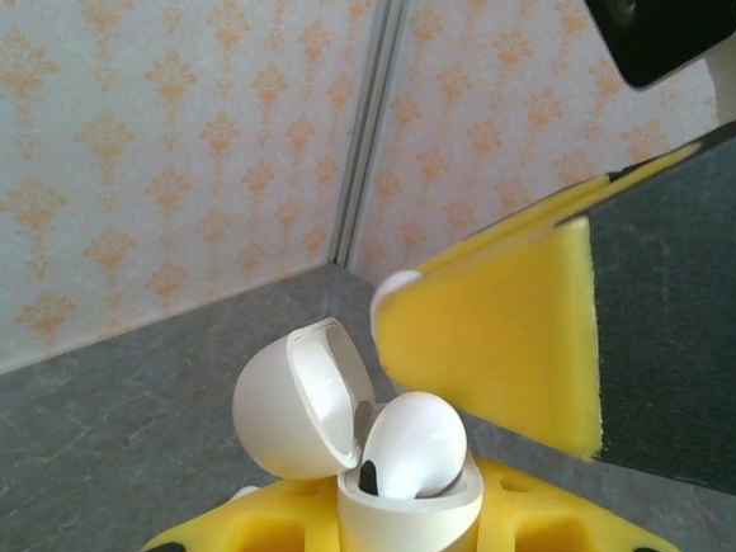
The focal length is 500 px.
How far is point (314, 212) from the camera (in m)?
0.839
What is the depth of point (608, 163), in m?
0.659
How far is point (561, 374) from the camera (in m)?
0.072
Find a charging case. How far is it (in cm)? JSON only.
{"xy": [400, 520], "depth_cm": 6.2}
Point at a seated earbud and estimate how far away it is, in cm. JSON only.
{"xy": [409, 448], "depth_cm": 6.9}
